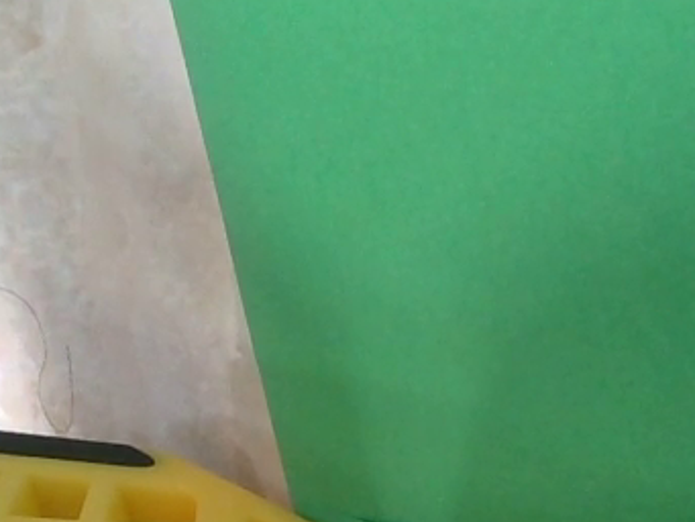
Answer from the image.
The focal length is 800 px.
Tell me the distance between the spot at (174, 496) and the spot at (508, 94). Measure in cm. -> Estimated: 6.7 centimeters.
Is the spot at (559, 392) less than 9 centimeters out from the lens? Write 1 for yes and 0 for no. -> 1
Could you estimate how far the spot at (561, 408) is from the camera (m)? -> It's roughly 0.071 meters from the lens.
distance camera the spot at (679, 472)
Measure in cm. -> Somewhere near 6.3 centimeters.
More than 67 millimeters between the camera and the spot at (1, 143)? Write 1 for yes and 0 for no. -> 1
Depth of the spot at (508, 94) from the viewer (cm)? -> Estimated at 6.9 centimeters.
